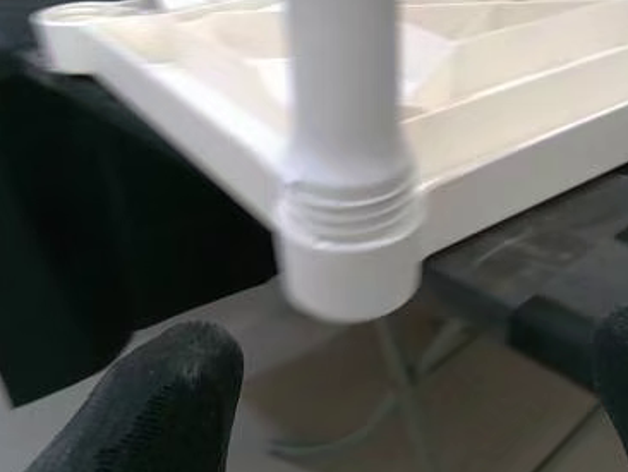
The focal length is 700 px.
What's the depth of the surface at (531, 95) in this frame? 31.8 cm.
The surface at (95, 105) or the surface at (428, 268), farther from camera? The surface at (95, 105).
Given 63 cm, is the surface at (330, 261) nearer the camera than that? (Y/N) Y.
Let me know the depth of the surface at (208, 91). 39.4 cm.
